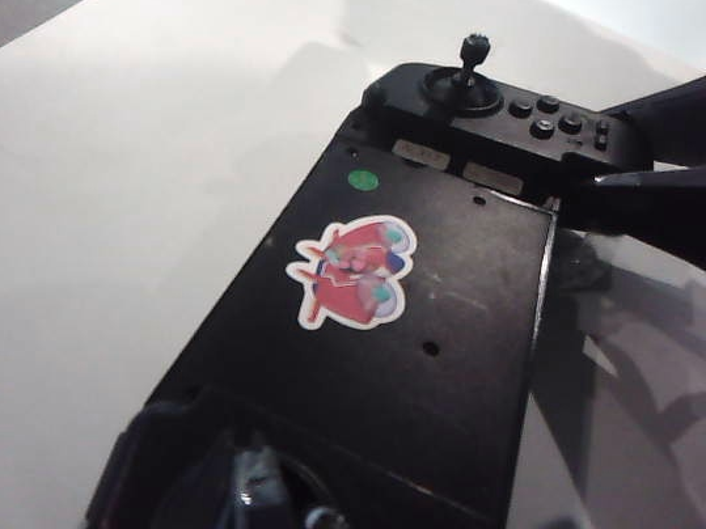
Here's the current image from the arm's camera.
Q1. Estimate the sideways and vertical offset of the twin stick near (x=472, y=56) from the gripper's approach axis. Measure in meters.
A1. 0.07 meters right, 0.03 meters up

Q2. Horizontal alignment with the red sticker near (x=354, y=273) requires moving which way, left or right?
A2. right

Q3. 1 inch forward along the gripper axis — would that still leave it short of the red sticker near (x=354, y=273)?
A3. yes

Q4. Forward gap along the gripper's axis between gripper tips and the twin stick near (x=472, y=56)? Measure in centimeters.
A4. 15 centimeters

